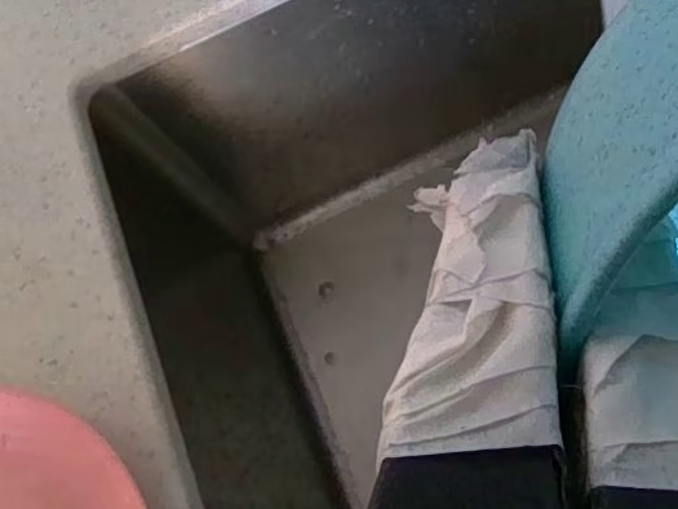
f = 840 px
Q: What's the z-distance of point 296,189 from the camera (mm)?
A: That's 631 mm.
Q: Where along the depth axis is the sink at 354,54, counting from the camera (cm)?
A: It's 53.7 cm away.
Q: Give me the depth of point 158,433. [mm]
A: 385 mm, roughly.
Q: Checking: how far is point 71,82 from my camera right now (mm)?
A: 492 mm.
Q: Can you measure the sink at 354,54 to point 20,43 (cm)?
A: I get 19.7 cm.
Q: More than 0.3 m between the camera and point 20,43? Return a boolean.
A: True
